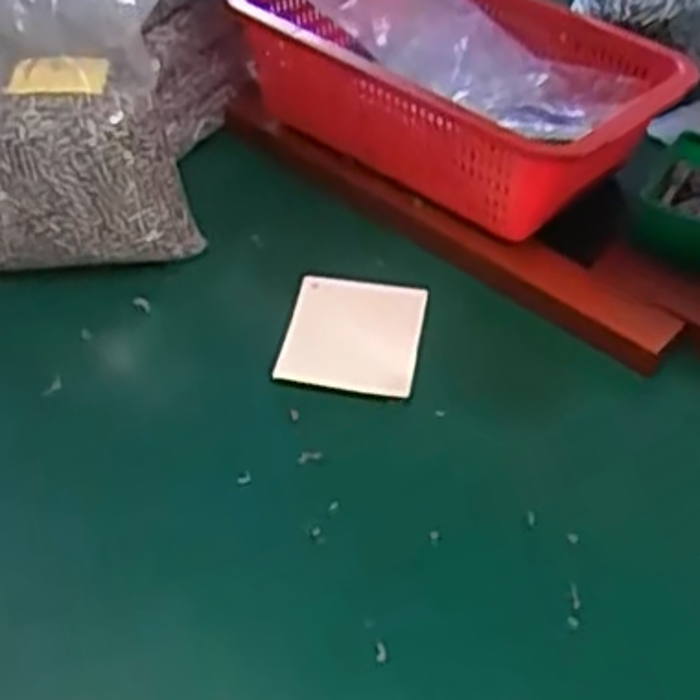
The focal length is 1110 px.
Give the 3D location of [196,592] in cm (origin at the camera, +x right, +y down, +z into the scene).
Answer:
(-9.2, 14.6, 66.9)

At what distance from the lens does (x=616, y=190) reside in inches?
38.01

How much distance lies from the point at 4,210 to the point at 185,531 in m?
0.262

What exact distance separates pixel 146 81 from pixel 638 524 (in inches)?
17.22

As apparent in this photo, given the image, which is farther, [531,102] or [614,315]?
[531,102]

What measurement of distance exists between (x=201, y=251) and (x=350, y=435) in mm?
214

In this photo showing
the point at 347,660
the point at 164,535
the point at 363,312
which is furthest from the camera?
the point at 363,312

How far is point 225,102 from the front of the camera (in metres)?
0.914

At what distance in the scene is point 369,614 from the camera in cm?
64.0

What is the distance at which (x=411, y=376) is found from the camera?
0.747 m

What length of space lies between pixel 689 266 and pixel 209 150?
1.277ft

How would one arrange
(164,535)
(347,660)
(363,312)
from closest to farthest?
(347,660)
(164,535)
(363,312)

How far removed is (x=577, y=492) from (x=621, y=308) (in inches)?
5.91

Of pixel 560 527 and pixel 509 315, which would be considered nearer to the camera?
pixel 560 527

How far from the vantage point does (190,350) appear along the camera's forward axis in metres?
0.781

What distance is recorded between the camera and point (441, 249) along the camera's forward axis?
0.815 m

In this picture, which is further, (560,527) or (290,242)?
(290,242)

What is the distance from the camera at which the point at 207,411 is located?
2.447 ft

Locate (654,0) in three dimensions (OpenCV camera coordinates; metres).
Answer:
(0.256, -0.293, 0.936)

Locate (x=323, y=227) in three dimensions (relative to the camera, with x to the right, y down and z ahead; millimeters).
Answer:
(-20, -92, 841)

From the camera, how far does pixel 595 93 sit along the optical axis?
85.9cm

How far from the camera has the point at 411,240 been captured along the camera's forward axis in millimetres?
820

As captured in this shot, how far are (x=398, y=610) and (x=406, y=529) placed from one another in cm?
5.6
